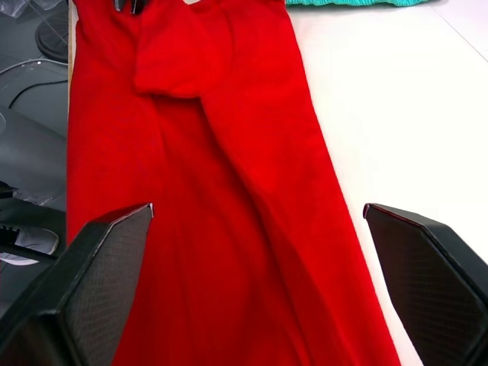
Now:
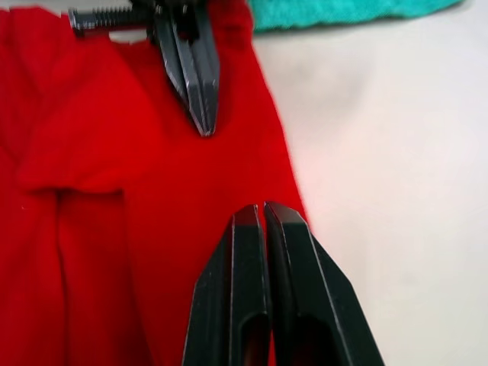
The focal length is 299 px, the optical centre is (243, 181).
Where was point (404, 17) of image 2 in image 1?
[395, 5]
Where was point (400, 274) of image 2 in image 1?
[378, 163]
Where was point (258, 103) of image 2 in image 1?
[288, 52]
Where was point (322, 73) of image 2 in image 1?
[332, 40]
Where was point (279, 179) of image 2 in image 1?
[303, 100]
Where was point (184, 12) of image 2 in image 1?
out of view
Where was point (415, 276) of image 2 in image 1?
[387, 165]
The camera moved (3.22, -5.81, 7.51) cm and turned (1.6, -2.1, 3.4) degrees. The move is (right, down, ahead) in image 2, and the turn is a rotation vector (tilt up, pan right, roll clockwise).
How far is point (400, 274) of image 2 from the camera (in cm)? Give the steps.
In image 1: (378, 163)
Lens distortion: small
Without the rotation = (378, 163) rotated by (-1.6, 2.1, -3.4) degrees = (390, 163)
Disparity in y = 163 - 274 = -111 px
Pixels from centre = 163 - 181 = -18 px
Depth = (focal length × move down - pixels from centre × move ahead) / disparity = (299 × (-5.81) - (-18) × 7.51) / (-111) = (-1737.19 - (-135.18)) / (-111) = -1602.01 / (-111) = 14.4 cm
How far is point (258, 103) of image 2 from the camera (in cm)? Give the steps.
In image 1: (288, 52)
Lens distortion: small
Without the rotation = (288, 52) rotated by (-1.6, 2.1, -3.4) degrees = (291, 58)
Disparity in y = 58 - 103 = -45 px
Pixels from centre = 58 - 181 = -123 px
Depth = (focal length × move down - pixels from centre × move ahead) / disparity = (299 × (-5.81) - (-123) × 7.51) / (-45) = (-1737.19 - (-923.73)) / (-45) = -813.46 / (-45) = 18.1 cm
